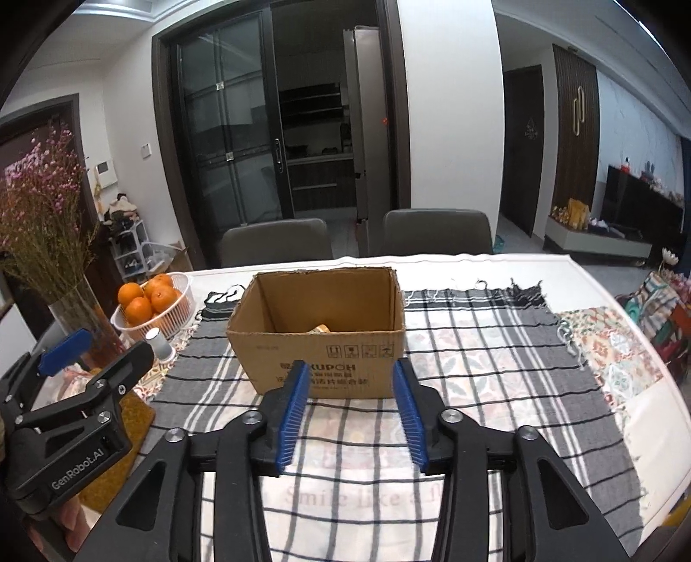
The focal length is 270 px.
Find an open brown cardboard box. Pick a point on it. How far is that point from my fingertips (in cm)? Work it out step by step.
Where the fingertips would meet: at (351, 371), depth: about 12.9 cm
Open brown cardboard box: at (318, 346), depth: about 31.6 cm
Forward = object depth - fingertip depth = 31.6 - 12.9 = 18.7 cm
Right of the fingertips: about -3.9 cm
Down from the fingertips: about 2.1 cm
Total distance = sqrt(forward^2 + right^2 + down^2) = sqrt(18.7^2 + (-3.9)^2 + 2.1^2) = 19.2 cm
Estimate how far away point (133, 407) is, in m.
0.31
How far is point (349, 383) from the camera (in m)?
0.36
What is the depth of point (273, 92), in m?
1.15
